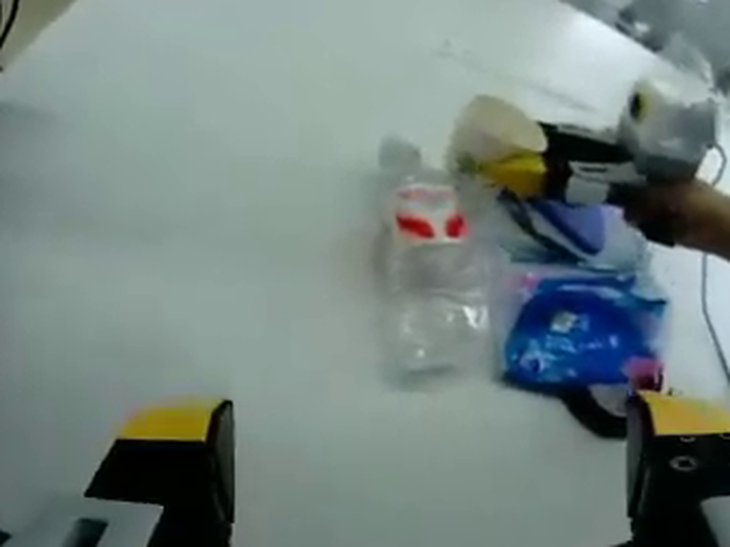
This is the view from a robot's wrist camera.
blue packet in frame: yes
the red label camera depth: 28.3cm
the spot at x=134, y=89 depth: 33.8cm
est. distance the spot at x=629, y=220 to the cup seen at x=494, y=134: 15.4cm
